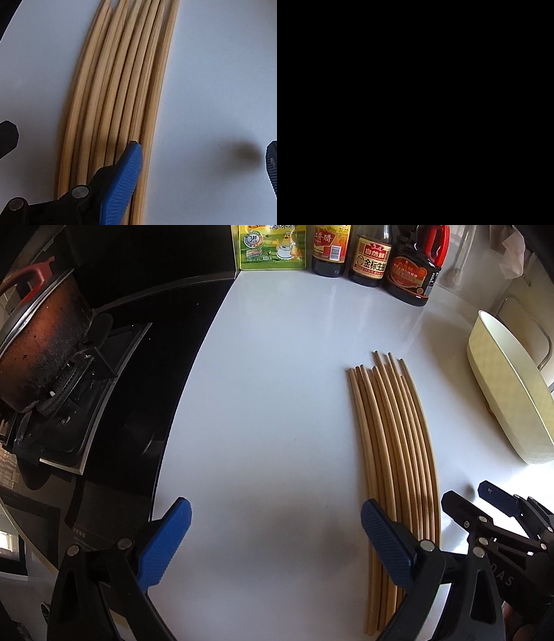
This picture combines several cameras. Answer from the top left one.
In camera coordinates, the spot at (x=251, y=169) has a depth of 11.7 cm.
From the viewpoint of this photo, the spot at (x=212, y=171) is 12.5 cm away.
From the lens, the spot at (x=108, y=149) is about 15.0 cm away.
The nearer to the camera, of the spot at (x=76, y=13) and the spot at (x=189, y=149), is the spot at (x=189, y=149).
